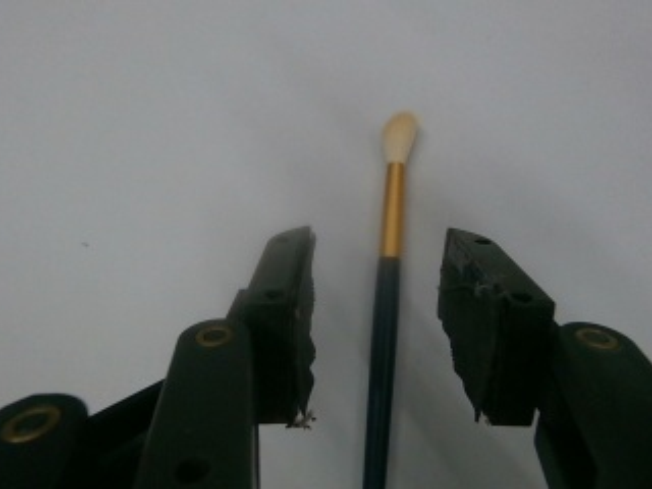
> I need to know if pixel 78,402 is closer than 1 inch to the camera. Answer in JSON.
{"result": false}
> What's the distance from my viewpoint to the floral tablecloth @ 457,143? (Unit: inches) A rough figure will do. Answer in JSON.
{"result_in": null}
> Can you estimate how far pixel 571,231 is from the brush @ 384,306? (Unit: inches) A rough figure will do. Answer in JSON.
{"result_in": 3}
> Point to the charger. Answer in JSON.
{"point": null}
